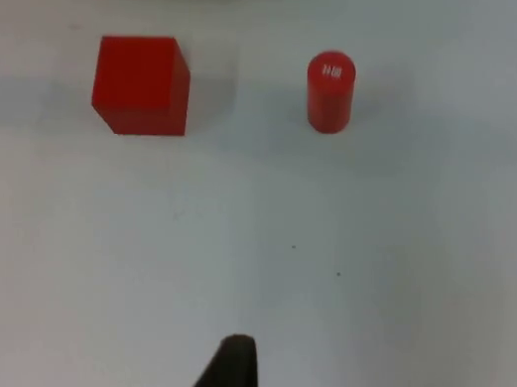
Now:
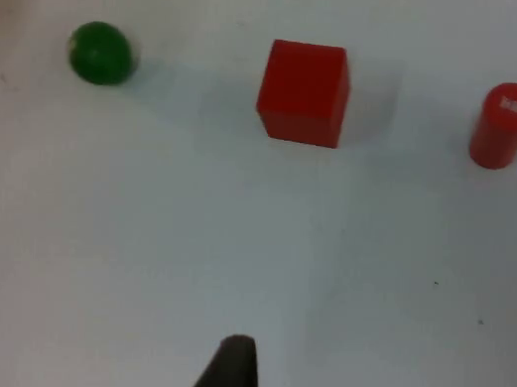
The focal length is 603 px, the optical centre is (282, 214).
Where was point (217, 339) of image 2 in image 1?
[91, 342]
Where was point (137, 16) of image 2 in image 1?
out of view
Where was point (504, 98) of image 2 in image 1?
[325, 66]
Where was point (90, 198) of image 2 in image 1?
out of view
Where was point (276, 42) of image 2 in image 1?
[104, 38]
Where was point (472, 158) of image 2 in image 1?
[312, 127]
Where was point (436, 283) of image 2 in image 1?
[295, 247]
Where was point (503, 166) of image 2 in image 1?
[339, 129]
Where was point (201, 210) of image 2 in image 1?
[56, 217]
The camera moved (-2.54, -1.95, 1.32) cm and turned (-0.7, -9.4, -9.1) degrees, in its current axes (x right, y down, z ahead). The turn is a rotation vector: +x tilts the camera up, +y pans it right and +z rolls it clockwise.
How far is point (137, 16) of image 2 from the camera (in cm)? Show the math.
Match in image 1: out of view, so can't triangulate
Depth by eye: about 47.5 cm
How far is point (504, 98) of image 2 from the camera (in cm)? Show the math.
Match in image 1: (325, 66)
Lens distortion: small
Without the rotation = (325, 66) rotated by (0.7, 9.4, 9.1) degrees = (451, 71)
Shift in x = 451 - 504 = -53 px
Pixels from centre = 451 - 282 = 169 px
Depth = (focal length * move right - pixels from centre * move ahead) / shift = (603 * (-2.54) - 169 * 1.32) / (-53) = (-1531.62 - 223.08) / (-53) = -1754.7 / (-53) = 33.1 cm
